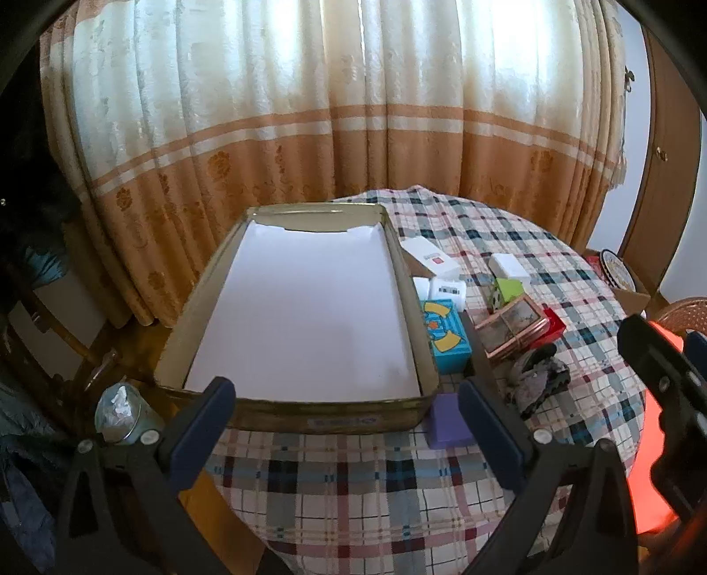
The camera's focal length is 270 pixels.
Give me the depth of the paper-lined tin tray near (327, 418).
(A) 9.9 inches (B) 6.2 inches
B

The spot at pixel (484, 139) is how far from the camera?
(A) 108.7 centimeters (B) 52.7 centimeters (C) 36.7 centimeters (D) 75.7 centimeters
B

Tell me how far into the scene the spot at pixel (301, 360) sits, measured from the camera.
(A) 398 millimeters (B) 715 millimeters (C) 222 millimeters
C

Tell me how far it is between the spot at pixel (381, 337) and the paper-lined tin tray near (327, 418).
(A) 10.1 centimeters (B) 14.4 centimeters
A

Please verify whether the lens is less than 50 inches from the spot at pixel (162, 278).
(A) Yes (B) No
A

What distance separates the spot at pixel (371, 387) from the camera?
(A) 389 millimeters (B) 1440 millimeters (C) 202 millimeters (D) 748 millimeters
C

